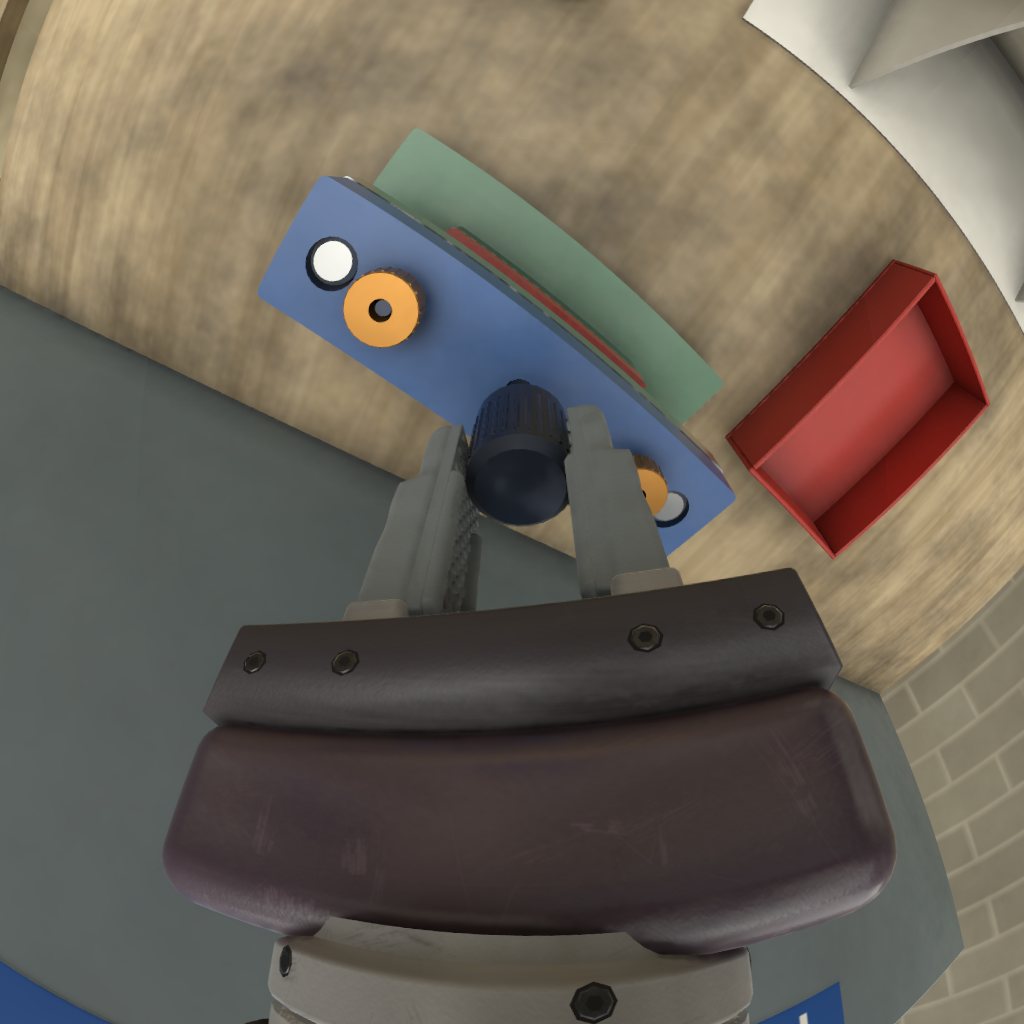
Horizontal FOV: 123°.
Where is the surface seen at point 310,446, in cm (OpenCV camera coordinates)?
(-15.1, -4.9, 33.3)

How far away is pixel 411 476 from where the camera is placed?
36.2cm

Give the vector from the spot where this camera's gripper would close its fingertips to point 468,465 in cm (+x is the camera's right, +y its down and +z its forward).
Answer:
(-1.5, 0.6, -1.9)

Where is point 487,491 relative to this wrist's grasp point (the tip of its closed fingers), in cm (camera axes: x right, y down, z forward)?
(-1.0, 1.3, -1.7)

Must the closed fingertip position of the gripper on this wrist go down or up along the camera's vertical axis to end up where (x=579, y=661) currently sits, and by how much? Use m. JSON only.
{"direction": "down", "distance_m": 0.038}

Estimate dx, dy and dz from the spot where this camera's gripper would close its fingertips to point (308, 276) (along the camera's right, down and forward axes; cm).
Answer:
(-8.1, -7.1, 0.4)

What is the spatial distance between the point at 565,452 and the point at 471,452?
2.7 centimetres

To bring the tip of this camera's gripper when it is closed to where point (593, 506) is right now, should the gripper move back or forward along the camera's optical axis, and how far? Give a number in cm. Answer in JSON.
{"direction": "back", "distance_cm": 5.1}

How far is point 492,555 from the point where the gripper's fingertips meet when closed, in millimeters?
209

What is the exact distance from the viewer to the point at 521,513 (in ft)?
0.457

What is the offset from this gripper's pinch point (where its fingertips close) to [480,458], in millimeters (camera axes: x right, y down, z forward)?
(-12, 4, -22)

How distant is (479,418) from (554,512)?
39 mm

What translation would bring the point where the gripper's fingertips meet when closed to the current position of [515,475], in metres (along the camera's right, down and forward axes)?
(-0.002, 0.009, -0.021)

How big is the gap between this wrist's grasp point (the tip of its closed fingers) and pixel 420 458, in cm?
21.3

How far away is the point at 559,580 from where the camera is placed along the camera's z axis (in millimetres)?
374

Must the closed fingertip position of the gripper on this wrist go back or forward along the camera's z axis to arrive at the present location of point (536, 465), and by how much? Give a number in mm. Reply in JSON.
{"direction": "back", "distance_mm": 23}

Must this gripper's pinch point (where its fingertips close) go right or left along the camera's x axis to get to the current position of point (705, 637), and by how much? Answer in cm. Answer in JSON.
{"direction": "right", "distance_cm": 2.2}

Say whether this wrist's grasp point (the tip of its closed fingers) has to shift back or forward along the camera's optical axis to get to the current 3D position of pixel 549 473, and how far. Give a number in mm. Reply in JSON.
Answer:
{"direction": "back", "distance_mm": 22}

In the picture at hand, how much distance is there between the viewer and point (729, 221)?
24.0 cm

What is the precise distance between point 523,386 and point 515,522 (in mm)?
46
